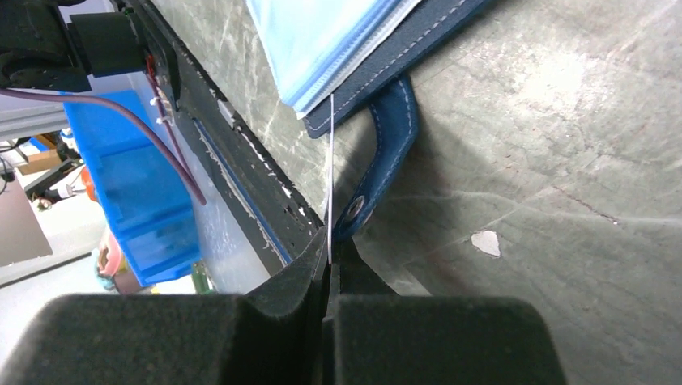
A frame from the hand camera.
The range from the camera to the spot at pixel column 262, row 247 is 11 in.
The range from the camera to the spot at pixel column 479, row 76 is 3 in.
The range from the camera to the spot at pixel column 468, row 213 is 4 in.
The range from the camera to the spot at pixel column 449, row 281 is 5 in.
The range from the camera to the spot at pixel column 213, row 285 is 28 in.
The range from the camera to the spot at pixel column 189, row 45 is 12 in.
